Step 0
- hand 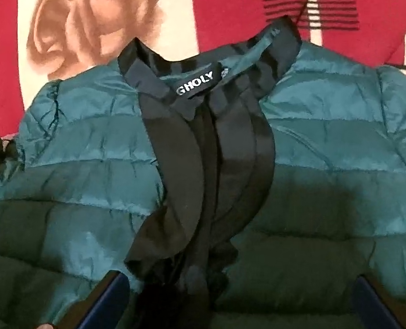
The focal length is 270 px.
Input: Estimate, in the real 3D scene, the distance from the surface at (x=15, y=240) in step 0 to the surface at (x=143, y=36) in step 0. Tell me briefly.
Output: 234 mm
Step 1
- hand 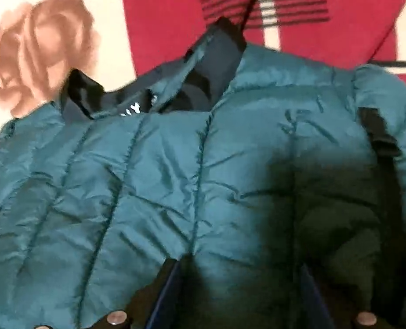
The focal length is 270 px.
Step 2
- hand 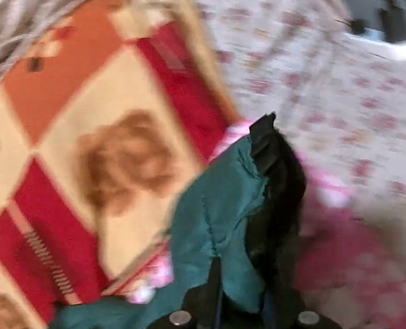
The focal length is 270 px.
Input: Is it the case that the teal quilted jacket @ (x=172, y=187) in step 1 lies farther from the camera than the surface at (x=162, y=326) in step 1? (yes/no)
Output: Yes
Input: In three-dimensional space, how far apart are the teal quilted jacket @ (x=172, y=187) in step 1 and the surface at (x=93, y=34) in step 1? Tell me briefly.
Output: They're about 192 mm apart.
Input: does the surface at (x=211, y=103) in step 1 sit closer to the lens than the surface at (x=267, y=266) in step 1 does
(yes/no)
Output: No
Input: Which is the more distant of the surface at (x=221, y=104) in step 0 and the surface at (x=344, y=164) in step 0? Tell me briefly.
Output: My answer is the surface at (x=221, y=104) in step 0.
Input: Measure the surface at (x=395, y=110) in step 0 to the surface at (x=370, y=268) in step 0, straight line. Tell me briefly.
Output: Straight line: 144 mm.
